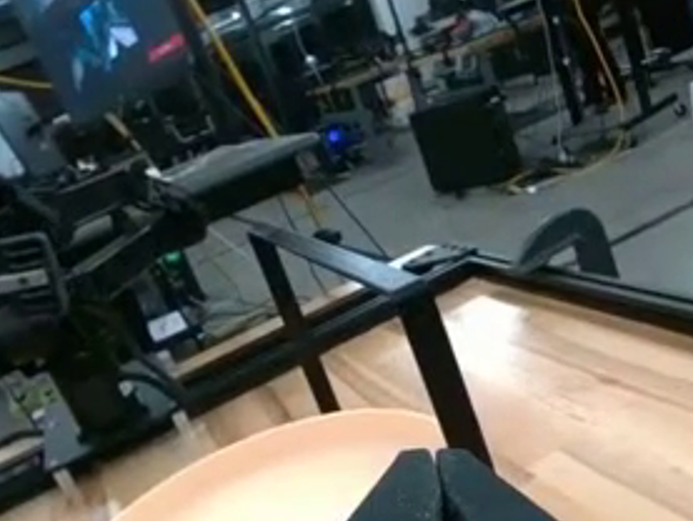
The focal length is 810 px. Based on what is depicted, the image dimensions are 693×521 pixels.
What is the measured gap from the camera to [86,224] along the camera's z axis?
0.775 metres

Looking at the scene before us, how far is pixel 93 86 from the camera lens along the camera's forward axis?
1.426 meters

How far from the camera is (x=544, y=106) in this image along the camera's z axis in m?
4.760

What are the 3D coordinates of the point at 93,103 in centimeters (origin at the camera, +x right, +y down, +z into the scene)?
(-43.8, -26.8, 145.0)

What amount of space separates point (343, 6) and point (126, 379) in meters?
4.361

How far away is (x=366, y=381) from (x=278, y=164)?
0.624 meters

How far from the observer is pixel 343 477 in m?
0.363

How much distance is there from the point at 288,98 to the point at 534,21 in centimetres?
142.5

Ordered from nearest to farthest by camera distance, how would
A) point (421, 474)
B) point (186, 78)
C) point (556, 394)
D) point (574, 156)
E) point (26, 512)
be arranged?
point (421, 474), point (556, 394), point (26, 512), point (186, 78), point (574, 156)

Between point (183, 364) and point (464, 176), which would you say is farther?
point (464, 176)

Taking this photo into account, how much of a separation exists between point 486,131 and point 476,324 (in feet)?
12.152

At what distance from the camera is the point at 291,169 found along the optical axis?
4.021ft

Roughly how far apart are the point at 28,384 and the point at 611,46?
4576 millimetres

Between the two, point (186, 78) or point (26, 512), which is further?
point (186, 78)

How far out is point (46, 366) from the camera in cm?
69.1

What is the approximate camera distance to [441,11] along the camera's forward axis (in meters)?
4.704

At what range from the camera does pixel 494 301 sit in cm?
72.5

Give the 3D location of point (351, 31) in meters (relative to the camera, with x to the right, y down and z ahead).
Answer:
(0.031, -1.308, 4.834)

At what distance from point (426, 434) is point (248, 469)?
0.100 meters

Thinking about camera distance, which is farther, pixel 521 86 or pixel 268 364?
pixel 521 86

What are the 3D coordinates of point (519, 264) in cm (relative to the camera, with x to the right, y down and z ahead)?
(15.2, 0.4, 71.8)

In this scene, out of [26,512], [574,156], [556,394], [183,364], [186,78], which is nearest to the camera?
[556,394]

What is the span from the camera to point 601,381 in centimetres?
51.4
